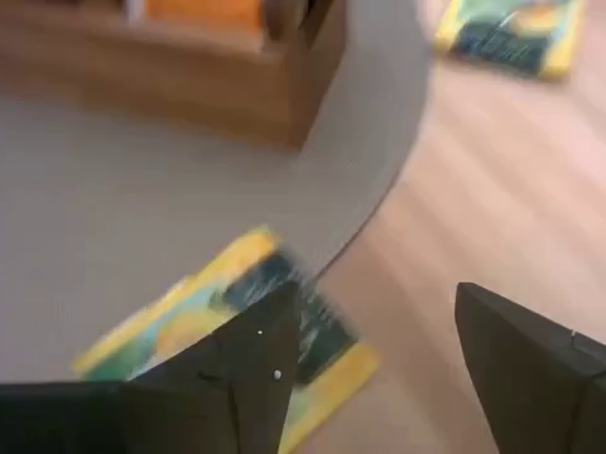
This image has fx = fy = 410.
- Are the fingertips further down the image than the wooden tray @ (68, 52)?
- Yes.
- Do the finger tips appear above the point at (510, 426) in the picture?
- Yes.
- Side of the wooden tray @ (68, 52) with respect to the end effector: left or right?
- Left.
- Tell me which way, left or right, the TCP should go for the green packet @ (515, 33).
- That's right.
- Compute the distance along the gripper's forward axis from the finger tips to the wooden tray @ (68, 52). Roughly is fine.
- 9 cm forward.
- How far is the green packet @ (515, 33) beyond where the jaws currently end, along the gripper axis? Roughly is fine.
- That'd be 13 cm.
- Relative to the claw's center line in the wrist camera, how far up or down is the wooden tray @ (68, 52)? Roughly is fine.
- Around 7 cm up, I think.
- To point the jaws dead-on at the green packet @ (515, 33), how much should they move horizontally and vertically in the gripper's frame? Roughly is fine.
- It's 8 cm right and 8 cm up in the gripper's frame.
